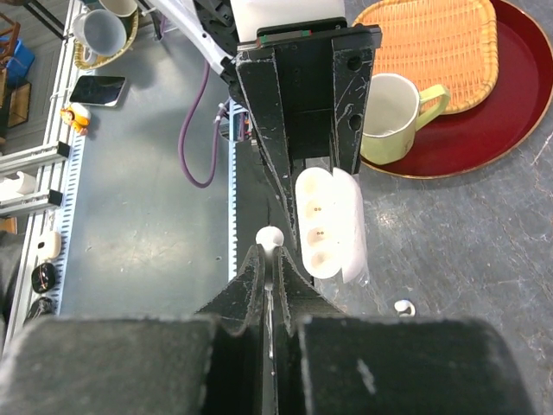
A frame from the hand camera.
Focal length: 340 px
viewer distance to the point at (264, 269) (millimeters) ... 118
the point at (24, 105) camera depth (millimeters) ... 2206
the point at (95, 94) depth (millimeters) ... 723
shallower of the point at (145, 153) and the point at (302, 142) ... point at (302, 142)
